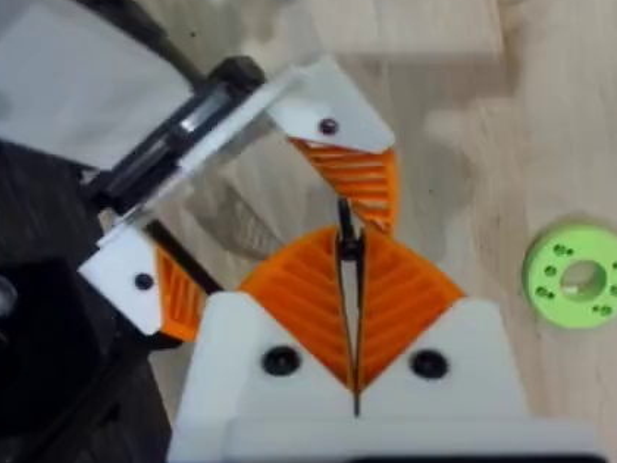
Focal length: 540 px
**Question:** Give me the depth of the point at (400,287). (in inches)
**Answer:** 6.6

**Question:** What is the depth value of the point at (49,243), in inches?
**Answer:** 55.3

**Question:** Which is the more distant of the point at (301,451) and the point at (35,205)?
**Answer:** point at (35,205)

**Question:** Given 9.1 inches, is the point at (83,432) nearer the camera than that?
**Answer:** no

